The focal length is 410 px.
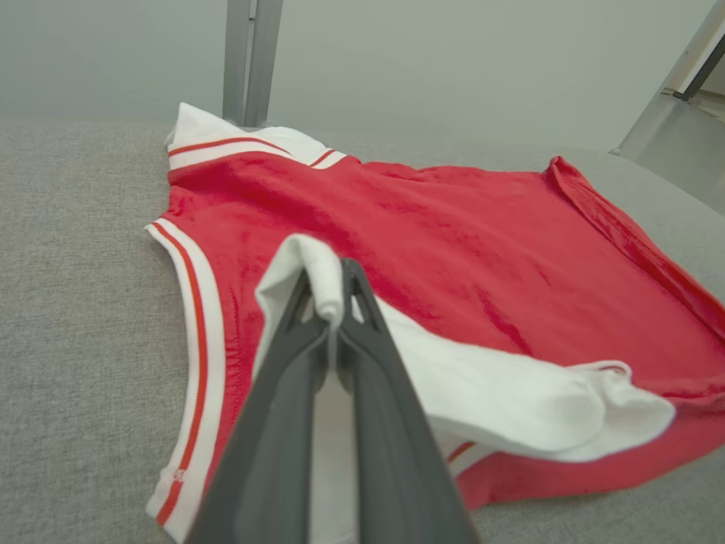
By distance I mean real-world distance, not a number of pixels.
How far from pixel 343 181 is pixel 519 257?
136mm

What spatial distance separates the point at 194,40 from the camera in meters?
0.546

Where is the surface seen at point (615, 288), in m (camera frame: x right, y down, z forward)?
(0.185, 0.012, 0.313)

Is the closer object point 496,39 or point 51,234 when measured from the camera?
point 51,234

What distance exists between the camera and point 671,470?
0.729 ft

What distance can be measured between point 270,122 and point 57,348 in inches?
23.67

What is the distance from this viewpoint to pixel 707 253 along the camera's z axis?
425mm

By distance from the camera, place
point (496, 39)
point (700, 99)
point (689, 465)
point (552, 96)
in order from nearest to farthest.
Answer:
point (689, 465) → point (496, 39) → point (552, 96) → point (700, 99)

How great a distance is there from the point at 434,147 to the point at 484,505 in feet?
1.154

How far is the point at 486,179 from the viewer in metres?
0.378

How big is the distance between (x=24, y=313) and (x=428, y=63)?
29.19 inches

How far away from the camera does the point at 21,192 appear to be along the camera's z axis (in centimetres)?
22.0

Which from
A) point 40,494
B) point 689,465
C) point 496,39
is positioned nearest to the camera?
point 40,494

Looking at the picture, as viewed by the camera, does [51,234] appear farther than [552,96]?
No

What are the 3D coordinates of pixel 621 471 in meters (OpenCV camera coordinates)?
(0.122, 0.094, 0.203)

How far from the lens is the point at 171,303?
0.195 metres

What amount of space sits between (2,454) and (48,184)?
173mm

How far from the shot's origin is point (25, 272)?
7.18 inches

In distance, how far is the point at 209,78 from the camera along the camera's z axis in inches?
23.33

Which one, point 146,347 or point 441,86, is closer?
point 146,347

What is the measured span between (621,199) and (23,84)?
77.9cm

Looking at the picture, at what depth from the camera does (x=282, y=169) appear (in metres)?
0.258

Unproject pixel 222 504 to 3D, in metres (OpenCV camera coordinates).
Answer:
(-0.018, 0.030, 0.051)
